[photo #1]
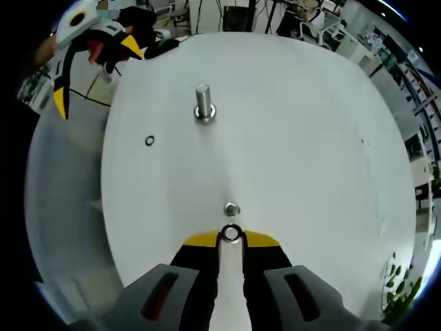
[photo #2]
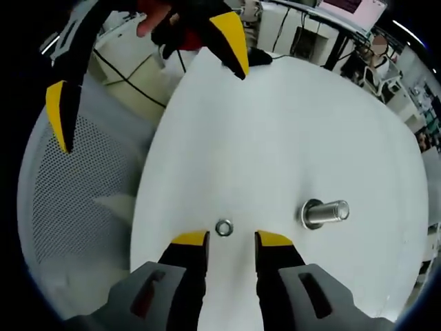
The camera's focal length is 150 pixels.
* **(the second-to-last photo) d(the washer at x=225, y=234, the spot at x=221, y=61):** 13.6 inches.
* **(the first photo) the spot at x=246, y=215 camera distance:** 7.5 inches.
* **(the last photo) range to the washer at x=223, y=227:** 5.8 inches.
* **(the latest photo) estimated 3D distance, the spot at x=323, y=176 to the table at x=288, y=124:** 3.5 inches.
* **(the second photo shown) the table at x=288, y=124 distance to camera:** 7.6 inches.
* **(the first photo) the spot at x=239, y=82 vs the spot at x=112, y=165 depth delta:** 2.2 inches.
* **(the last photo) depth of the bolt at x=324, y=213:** 4.2 inches.
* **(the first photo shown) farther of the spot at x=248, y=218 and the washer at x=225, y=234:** The spot at x=248, y=218.
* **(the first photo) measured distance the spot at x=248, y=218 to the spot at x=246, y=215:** 0.2 inches.
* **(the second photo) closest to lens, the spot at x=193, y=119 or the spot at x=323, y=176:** The spot at x=323, y=176.
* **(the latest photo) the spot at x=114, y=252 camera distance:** 5.1 inches.
